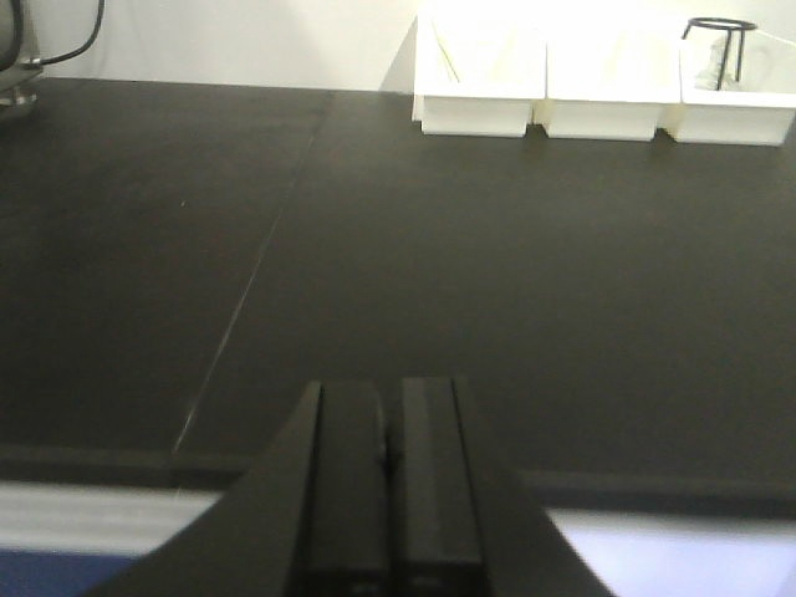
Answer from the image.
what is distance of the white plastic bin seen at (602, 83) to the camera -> 92.4 centimetres.
